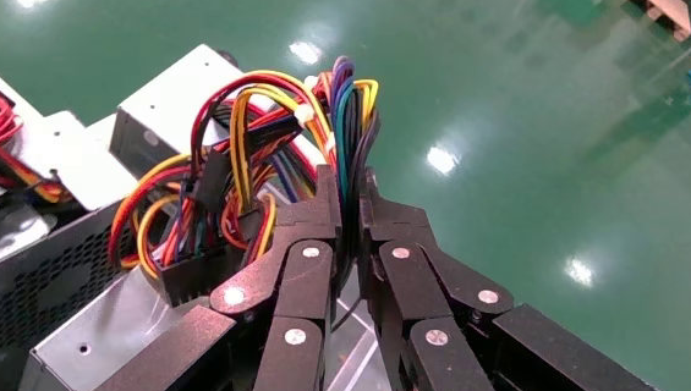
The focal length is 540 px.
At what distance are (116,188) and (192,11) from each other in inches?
73.93

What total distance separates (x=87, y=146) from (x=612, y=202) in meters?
2.68

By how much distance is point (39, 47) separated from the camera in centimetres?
151.5

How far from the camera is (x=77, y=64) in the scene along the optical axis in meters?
1.55

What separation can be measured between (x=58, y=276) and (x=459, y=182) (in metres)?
1.95

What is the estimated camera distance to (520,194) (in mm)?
2251

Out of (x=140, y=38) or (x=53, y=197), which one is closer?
(x=53, y=197)

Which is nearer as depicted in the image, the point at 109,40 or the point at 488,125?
the point at 109,40

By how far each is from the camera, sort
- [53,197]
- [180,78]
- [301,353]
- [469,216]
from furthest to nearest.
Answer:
[469,216], [180,78], [53,197], [301,353]

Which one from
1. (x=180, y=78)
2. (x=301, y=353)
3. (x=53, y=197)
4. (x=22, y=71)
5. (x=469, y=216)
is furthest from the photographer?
(x=469, y=216)

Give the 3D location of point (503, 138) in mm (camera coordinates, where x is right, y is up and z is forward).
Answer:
(706, 258, 2449)

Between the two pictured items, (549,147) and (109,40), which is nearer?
(109,40)

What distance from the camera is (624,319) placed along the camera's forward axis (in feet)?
6.86

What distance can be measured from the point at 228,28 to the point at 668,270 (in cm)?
215.8

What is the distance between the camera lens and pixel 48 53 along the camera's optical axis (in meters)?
1.52

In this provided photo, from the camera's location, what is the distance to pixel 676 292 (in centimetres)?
238.0

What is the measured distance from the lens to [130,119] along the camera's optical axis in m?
0.34

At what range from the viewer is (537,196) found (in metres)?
2.31

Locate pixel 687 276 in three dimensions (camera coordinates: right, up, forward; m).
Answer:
(1.533, -0.364, 2.497)

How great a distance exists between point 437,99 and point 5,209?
7.471ft

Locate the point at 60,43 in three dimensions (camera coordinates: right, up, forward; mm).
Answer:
(-874, 467, 1561)

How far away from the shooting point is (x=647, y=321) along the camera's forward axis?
2.15 metres

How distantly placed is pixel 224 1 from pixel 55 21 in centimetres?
68.5
